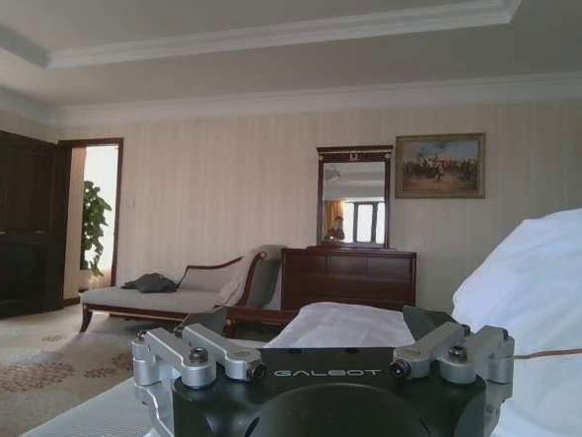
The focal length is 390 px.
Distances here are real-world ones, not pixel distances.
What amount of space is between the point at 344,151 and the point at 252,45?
127.4 cm

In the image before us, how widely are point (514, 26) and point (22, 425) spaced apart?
3768 mm

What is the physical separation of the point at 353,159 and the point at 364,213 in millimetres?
533

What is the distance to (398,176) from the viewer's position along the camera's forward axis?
12.035ft

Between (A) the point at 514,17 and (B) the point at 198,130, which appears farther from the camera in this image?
(B) the point at 198,130

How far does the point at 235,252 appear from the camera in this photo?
13.254 feet

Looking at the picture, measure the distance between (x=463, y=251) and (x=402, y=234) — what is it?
547 mm

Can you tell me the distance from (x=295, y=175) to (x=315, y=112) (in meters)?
0.656

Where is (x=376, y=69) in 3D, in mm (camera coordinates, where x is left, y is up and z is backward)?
(-742, 1298, -3389)

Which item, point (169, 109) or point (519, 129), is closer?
point (519, 129)

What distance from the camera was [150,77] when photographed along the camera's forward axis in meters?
3.717

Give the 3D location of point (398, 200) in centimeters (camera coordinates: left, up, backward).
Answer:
(-100.8, 16.8, -366.0)

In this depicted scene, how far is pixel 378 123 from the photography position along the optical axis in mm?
3758

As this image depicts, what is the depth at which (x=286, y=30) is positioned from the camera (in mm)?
3002

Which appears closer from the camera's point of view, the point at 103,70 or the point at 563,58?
the point at 563,58

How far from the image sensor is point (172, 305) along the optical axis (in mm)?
3401

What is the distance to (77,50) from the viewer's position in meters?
3.483

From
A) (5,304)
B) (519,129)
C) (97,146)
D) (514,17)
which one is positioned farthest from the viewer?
(97,146)

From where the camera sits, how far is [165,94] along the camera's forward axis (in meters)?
4.133

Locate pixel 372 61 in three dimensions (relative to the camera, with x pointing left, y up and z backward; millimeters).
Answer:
(-679, 1310, -3249)

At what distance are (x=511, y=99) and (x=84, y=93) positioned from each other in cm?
426.6

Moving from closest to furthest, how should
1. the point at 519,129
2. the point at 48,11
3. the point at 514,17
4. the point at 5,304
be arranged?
the point at 514,17 < the point at 48,11 < the point at 519,129 < the point at 5,304

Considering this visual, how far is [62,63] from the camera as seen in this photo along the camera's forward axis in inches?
139.21
